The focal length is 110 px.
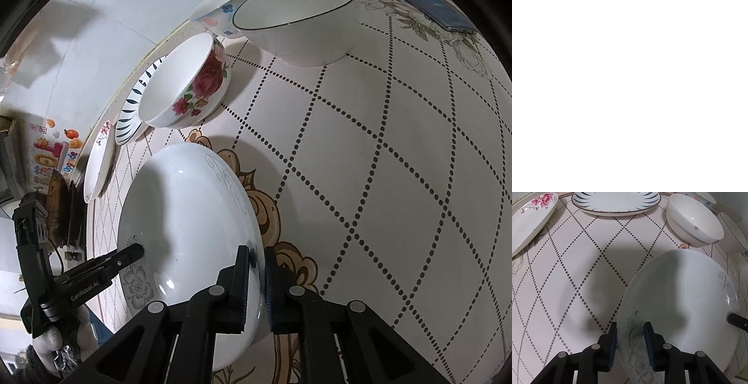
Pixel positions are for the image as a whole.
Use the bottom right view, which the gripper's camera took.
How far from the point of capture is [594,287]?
143 millimetres

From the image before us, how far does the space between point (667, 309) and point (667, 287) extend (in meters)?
0.029

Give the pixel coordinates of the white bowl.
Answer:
[694,219]

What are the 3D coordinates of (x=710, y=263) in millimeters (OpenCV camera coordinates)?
(121, -39, 137)

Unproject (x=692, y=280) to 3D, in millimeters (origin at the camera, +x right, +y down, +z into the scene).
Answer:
(90, -12, 145)

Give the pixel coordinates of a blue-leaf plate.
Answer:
(616, 197)

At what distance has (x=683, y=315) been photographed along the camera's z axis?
0.470 feet

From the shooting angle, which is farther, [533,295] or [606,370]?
[533,295]

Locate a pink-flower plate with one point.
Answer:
(526,223)

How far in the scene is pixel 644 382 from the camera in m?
0.087

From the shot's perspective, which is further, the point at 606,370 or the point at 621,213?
the point at 621,213

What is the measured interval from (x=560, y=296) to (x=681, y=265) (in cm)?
16.6

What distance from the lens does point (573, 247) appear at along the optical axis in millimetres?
156

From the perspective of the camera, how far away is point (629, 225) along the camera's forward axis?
0.585 feet

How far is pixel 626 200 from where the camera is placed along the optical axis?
199 mm

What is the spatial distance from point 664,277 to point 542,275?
7.00 inches

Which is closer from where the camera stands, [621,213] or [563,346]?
[563,346]

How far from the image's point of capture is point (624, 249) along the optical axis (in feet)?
0.535

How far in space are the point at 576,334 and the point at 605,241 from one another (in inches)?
5.53

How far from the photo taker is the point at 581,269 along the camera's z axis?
0.148 m
